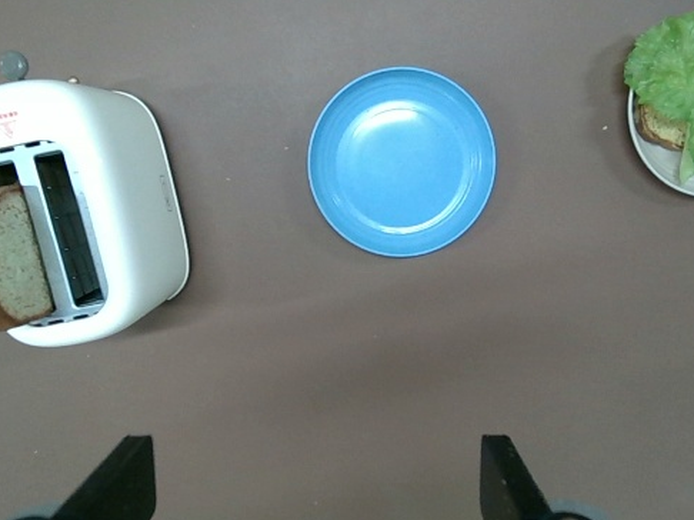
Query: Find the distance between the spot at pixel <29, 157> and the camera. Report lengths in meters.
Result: 0.45 m
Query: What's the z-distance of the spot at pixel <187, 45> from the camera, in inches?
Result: 23 in
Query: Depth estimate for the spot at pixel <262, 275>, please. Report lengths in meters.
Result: 0.63 m
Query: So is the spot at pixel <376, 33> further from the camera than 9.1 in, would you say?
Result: yes
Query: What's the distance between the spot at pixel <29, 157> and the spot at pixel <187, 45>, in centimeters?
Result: 22 cm
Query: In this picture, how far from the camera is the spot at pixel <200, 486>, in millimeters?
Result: 679 mm
